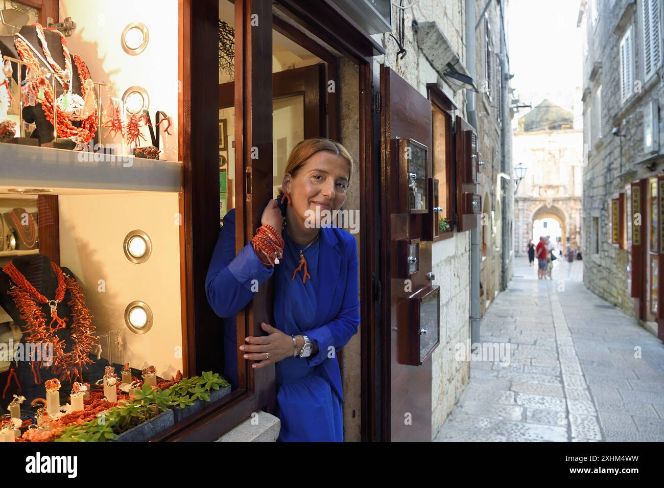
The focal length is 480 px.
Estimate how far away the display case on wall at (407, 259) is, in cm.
302.5
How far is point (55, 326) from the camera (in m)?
1.501
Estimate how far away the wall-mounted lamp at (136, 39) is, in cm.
175.8
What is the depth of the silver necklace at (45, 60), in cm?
138.3
